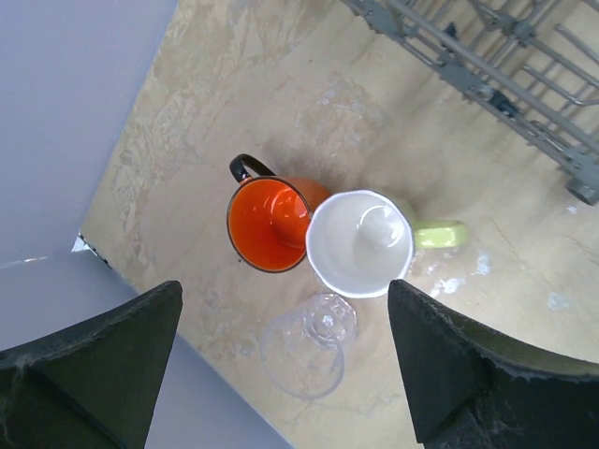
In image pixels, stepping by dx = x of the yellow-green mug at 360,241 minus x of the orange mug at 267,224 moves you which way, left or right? right
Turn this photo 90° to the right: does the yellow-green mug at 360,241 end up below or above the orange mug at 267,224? below
